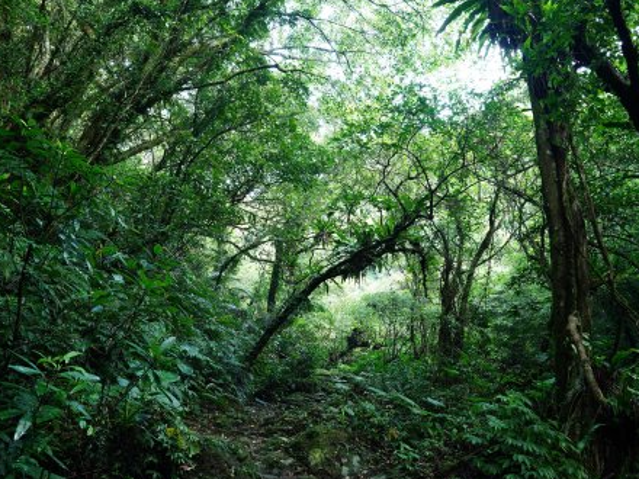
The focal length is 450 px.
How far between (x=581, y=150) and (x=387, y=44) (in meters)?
5.77

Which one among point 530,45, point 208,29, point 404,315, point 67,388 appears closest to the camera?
point 67,388

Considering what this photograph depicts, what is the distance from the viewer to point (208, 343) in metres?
6.54

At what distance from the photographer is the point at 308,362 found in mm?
8962

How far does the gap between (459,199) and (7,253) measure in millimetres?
7406

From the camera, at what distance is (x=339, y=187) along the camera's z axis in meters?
14.4

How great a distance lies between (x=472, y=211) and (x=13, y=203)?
7.76 m

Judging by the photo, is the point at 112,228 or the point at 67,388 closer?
the point at 67,388

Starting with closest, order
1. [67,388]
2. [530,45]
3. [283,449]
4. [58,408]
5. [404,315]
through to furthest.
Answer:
[58,408], [67,388], [530,45], [283,449], [404,315]

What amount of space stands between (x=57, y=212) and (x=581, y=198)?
560 centimetres

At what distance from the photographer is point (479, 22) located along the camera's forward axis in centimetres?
483

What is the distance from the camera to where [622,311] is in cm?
430

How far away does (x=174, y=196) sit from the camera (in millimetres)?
7835

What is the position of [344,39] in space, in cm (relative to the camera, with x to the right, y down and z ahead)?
(67, -523, 1164)

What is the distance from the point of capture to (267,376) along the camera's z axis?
8462mm

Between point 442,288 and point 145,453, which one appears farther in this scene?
point 442,288

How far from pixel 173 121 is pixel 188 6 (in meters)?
2.71

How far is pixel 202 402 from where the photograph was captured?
6430 millimetres

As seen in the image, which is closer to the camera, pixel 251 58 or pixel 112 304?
pixel 112 304

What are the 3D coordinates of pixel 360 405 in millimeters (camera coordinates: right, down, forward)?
(579, 2313, 6309)

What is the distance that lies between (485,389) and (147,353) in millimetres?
5454

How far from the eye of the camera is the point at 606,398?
365cm

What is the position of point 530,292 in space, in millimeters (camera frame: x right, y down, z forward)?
(4539, 1132, 9645)
